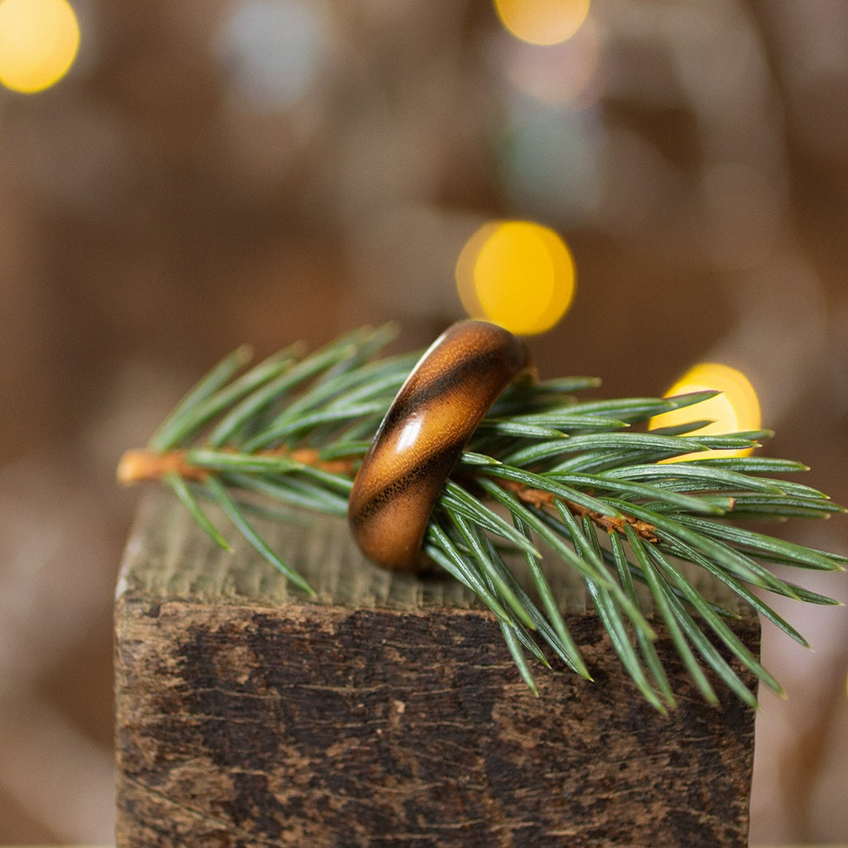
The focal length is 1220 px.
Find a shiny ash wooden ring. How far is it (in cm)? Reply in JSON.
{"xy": [427, 439], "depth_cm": 10.1}
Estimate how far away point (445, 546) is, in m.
0.10
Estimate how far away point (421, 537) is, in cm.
10.5
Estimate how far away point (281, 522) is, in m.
0.12
